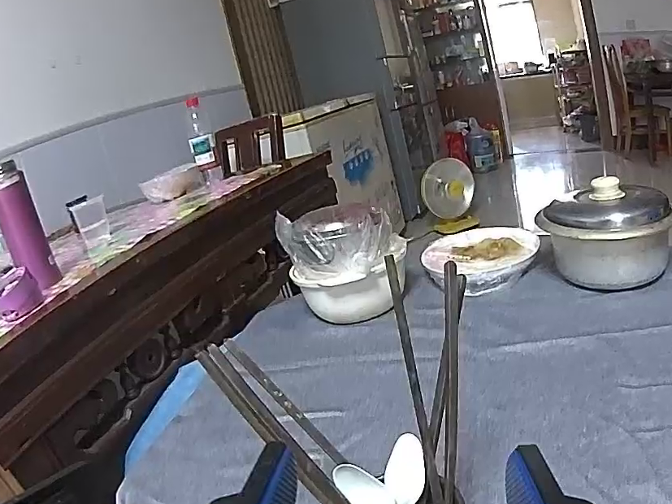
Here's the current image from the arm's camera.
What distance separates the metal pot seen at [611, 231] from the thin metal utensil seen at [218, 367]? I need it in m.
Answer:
0.534 m
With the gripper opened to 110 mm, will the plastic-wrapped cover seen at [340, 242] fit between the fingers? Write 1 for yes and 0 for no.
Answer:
0
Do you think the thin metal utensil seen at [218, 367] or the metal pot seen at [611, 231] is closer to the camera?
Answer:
The thin metal utensil, I think.
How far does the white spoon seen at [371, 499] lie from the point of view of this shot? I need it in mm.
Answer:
Roughly 289 mm.
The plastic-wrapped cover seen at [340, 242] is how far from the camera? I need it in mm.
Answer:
It's roughly 695 mm from the lens.
